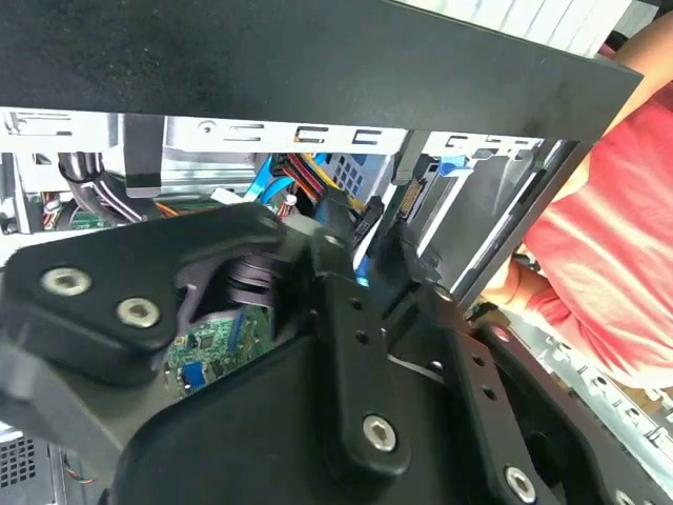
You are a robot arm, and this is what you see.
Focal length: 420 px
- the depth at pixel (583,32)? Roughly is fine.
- about 43 centimetres
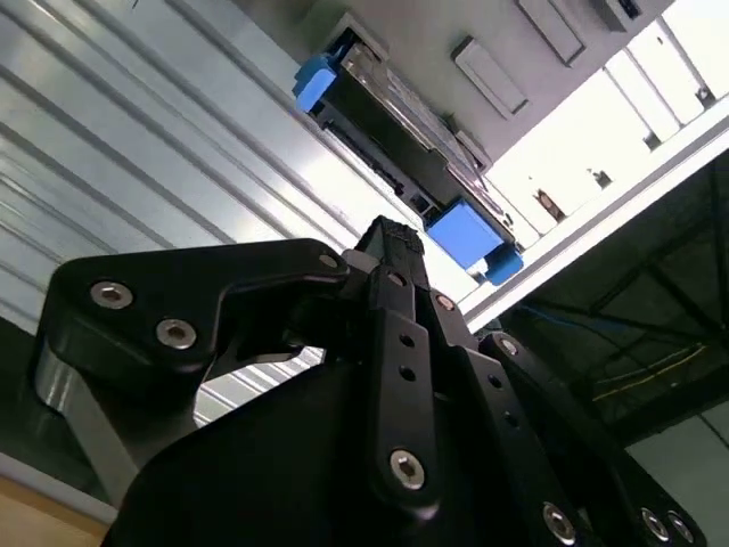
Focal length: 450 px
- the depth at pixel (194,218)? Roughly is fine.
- about 36 centimetres
